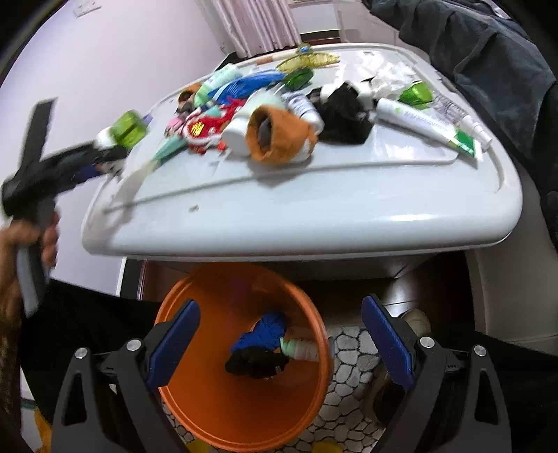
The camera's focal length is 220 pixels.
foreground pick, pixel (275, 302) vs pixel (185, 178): pixel (185, 178)
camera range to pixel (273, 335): 40.6 centimetres
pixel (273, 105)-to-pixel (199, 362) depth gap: 13.6 centimetres
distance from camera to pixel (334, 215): 14.6 centimetres
